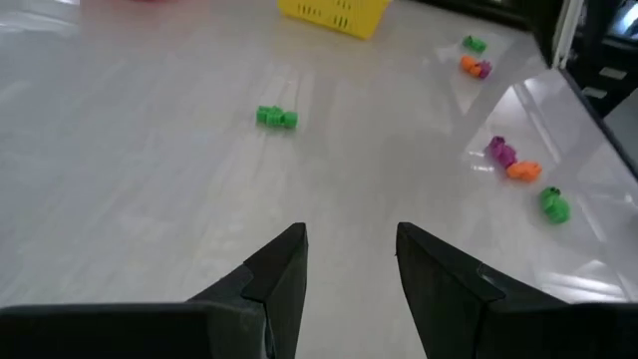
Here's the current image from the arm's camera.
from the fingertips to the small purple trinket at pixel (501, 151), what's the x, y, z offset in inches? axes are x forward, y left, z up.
[7.6, -6.3, 1.9]

